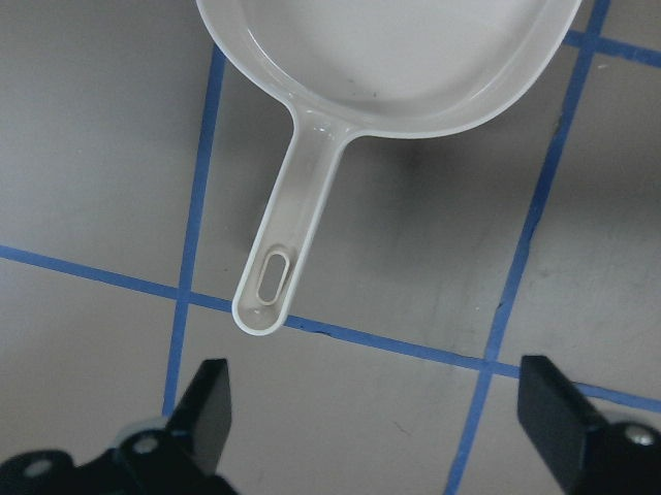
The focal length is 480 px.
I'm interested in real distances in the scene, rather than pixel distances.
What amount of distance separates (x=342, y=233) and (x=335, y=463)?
0.632ft

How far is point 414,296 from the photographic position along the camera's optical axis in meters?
0.359

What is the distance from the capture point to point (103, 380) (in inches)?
15.41

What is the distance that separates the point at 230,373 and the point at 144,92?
0.722 feet

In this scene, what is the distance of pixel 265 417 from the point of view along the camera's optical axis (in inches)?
15.35

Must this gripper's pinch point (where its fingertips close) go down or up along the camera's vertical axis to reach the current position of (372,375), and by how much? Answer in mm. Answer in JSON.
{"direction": "down", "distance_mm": 62}

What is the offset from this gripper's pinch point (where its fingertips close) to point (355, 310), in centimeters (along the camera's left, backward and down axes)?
(-0.1, -20.5, 1.0)

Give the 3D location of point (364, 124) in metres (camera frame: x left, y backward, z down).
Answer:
(-0.015, -0.302, -0.076)

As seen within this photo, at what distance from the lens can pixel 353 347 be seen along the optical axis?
1.218 feet

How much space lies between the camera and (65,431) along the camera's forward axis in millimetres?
405

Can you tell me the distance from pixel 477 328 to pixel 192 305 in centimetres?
21.7

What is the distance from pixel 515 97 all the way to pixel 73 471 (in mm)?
279

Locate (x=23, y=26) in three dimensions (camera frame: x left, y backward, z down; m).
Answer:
(0.219, -0.332, -0.153)

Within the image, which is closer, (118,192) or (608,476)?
(608,476)

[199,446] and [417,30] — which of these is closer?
[199,446]

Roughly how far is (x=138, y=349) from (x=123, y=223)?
10.2 cm

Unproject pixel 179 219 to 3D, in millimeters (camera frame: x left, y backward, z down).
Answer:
(118, -357, -20)

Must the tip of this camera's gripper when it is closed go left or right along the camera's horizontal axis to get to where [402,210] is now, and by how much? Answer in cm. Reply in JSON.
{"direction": "right", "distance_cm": 3.3}

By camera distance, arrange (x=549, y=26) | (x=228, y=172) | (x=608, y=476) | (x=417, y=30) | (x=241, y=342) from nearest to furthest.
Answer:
(x=608, y=476) → (x=549, y=26) → (x=417, y=30) → (x=228, y=172) → (x=241, y=342)

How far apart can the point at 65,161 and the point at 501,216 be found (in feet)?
1.041

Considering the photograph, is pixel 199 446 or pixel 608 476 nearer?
pixel 608 476

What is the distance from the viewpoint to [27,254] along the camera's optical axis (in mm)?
371

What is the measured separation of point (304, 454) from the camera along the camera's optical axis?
395 mm

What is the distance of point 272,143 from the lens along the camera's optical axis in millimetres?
340

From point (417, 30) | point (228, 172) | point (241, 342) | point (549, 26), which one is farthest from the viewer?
point (241, 342)

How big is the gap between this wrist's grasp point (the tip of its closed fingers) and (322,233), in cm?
20.0

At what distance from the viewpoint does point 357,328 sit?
0.367 meters
